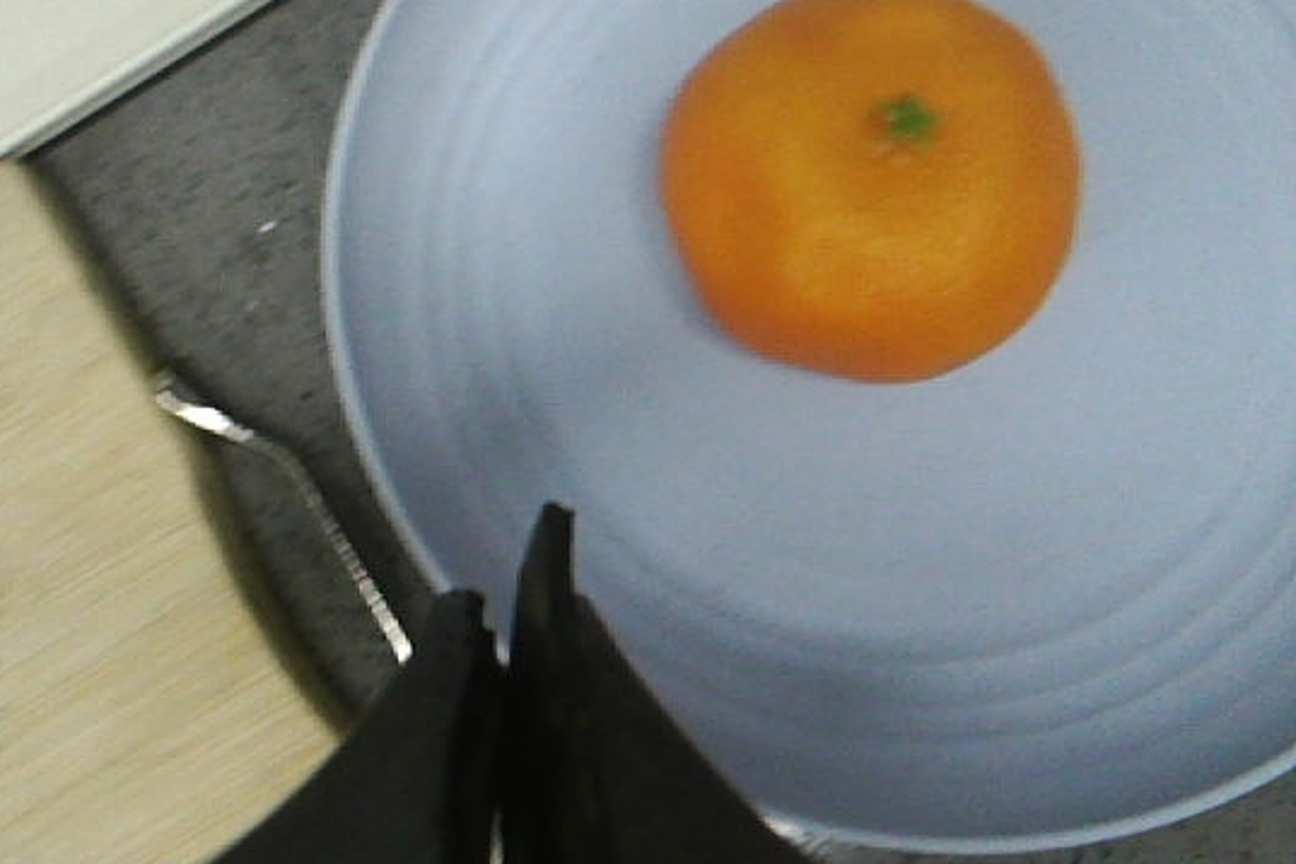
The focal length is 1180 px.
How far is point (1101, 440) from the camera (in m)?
0.241
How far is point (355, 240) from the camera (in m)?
0.240
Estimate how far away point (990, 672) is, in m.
0.232
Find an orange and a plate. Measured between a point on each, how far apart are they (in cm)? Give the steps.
Orange: pixel (870, 177), depth ≈ 19.4 cm
Plate: pixel (971, 609), depth ≈ 23.7 cm
Difference across the image ≈ 8.4 cm
Depth difference = 23.7 - 19.4 = 4.3 cm
Straight-line distance = √(difference across the image² + depth difference²) = √(8.4² + 4.3²) = 9.4 cm
